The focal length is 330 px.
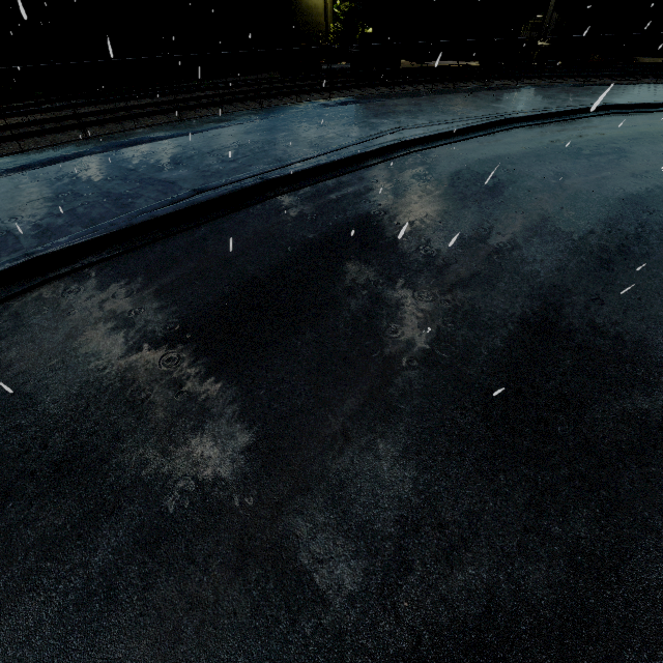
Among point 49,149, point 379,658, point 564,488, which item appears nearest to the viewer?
point 379,658

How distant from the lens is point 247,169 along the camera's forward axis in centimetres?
859

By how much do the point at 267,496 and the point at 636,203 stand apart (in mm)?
9327

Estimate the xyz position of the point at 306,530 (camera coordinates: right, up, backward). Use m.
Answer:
(-0.20, -1.60, -2.66)

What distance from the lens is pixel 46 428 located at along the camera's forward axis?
11.2 ft

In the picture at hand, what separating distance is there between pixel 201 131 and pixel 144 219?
8360 millimetres

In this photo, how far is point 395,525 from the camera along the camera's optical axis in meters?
2.68

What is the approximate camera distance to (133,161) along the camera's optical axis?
9344 mm

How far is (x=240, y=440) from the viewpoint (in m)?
3.26

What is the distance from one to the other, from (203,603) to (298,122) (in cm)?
1421

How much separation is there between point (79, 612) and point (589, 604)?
3551 mm

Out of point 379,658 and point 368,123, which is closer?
point 379,658

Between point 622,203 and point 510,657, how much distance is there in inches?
342

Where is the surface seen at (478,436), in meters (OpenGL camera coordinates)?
(1.43, -1.03, -3.23)

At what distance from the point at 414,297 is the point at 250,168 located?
6.29 m

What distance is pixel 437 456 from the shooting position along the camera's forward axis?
3098mm

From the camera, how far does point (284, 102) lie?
1677 cm

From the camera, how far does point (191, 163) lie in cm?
909

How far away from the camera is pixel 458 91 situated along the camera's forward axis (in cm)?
1859

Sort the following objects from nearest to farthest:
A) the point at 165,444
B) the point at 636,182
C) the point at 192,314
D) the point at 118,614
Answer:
the point at 118,614 → the point at 165,444 → the point at 192,314 → the point at 636,182

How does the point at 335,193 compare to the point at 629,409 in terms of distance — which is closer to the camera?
the point at 629,409

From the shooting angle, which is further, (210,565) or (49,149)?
(49,149)

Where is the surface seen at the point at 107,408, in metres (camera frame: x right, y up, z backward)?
(-2.41, -0.83, -3.57)
